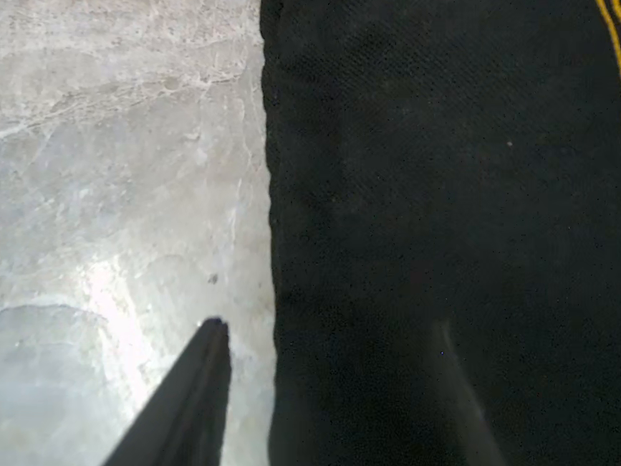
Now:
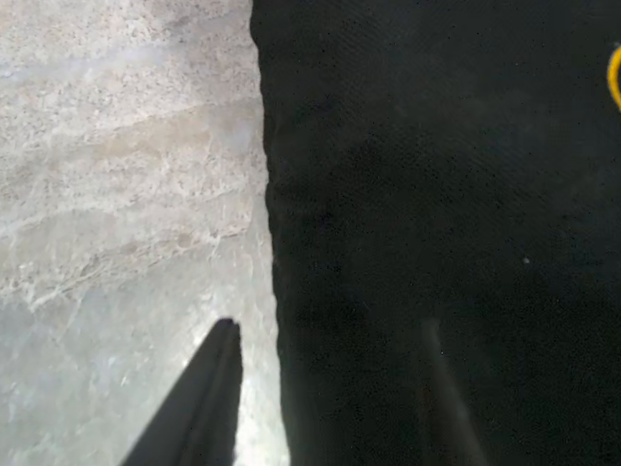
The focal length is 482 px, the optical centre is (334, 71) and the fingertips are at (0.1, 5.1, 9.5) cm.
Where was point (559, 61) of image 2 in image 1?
out of view
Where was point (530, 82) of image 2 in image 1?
out of view
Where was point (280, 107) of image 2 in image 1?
out of view
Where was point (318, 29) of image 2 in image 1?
out of view
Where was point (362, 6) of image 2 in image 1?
out of view
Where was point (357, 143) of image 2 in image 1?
[365, 24]
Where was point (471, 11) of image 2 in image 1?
out of view
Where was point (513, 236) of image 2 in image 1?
[502, 120]
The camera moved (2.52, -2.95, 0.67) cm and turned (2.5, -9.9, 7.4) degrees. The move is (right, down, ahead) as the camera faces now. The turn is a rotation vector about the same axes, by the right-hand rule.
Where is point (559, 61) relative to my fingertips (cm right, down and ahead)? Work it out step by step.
Match in image 1: out of view, so can't triangulate
Estimated depth ≈ 12.1 cm
Right of the camera = (x - centre x) × depth / focal length = (559 - 334) × 12.1 / 482 = 5.6 cm
Down from the camera = (y - centre y) × depth / focal length = (61 - 71) × 12.1 / 482 = -0.3 cm
Offset = (right, down, depth) - fingertips = (5.6, -0.3, 12.1) - (0.1, 5.1, 9.5) = (5.5, -5.4, 2.6) cm
Would closing now pinch that exact spot? no
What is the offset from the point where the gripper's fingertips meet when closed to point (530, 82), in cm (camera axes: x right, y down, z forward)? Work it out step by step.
Match in image 1: out of view, so can't triangulate
Estimated depth ≈ 12.1 cm
Right of the camera = (x - centre x) × depth / focal length = (530 - 334) × 12.1 / 482 = 4.9 cm
Down from the camera = (y - centre y) × depth / focal length = (82 - 71) × 12.1 / 482 = 0.3 cm
Offset = (right, down, depth) - fingertips = (4.9, 0.3, 12.1) - (0.1, 5.1, 9.5) = (4.8, -4.8, 2.6) cm
Would closing now pinch that exact spot? no
